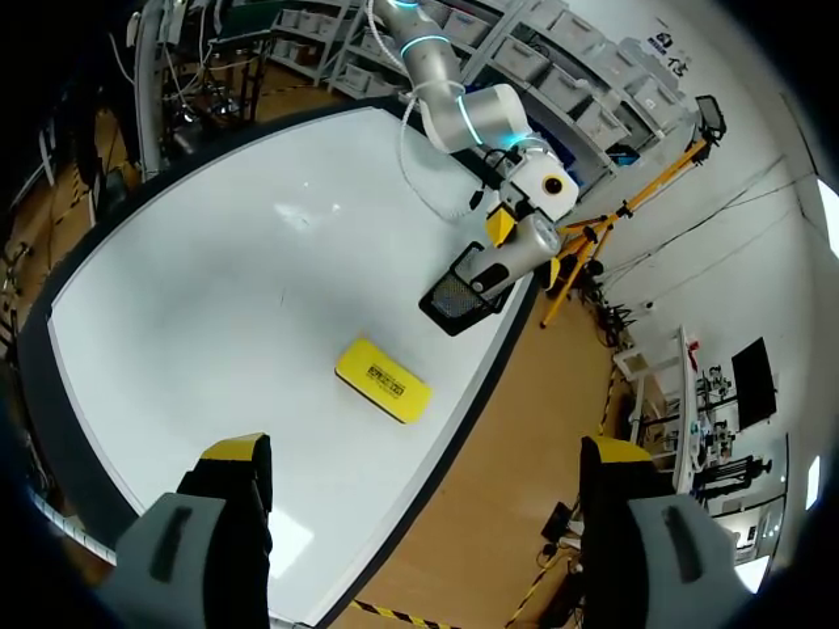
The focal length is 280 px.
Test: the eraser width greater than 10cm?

Nope

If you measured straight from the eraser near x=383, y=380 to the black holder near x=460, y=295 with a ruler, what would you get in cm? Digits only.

13.5

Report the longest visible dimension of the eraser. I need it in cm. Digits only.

11.3

